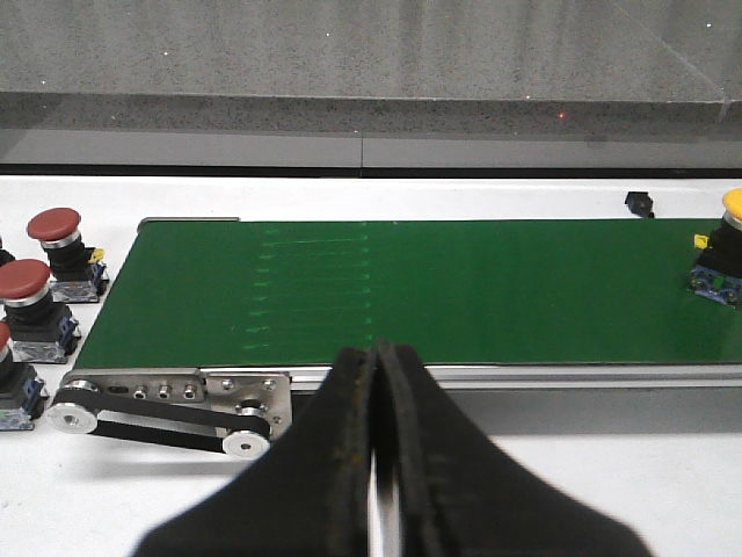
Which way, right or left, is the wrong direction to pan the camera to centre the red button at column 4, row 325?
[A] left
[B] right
[B] right
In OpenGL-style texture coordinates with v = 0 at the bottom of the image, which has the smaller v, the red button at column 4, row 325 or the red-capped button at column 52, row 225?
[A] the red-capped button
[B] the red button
[B] the red button
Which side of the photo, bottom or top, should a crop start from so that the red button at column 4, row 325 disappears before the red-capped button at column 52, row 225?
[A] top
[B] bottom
[B] bottom
